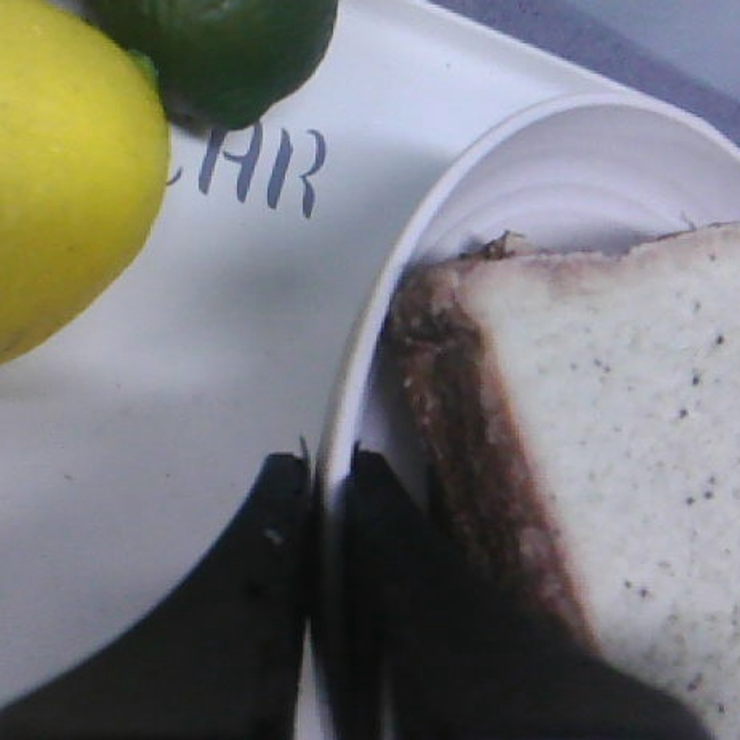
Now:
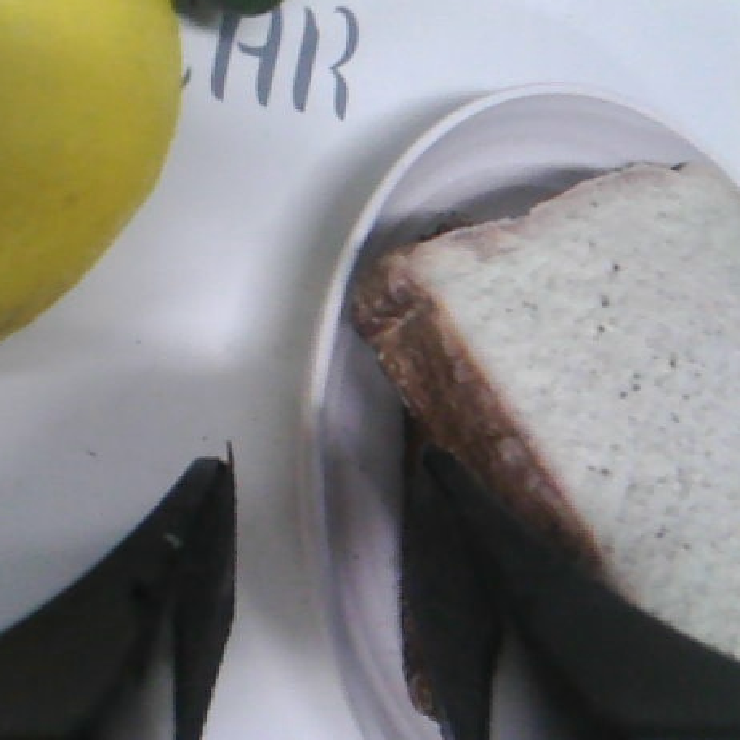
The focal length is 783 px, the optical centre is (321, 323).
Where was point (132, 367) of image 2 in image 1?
[109, 409]
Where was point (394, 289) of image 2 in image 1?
moved
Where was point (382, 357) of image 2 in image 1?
moved
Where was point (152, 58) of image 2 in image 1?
[146, 151]
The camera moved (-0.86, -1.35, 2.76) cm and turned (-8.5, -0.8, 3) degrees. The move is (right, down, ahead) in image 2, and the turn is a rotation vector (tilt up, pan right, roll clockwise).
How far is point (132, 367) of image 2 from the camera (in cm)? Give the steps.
In image 1: (109, 409)
Lens distortion: small
With the camera's turn undone = (109, 409) rotated by (8.5, 0.8, -3) degrees = (124, 303)
Parallax in y = 303 − 367 = -64 px
Pixels from centre = 303 − 323 = -20 px
Depth = (focal length × move down − pixels from centre × move ahead) / parallax = (783 × (-1.35) − (-20) × 2.76) / (-64) = (-1057.05 − (-55.2)) / (-64) = -1001.85 / (-64) = 15.7 cm
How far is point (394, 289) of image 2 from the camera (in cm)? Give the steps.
In image 1: it moved, so can't triangulate
Depth by eye ≈ 15.4 cm
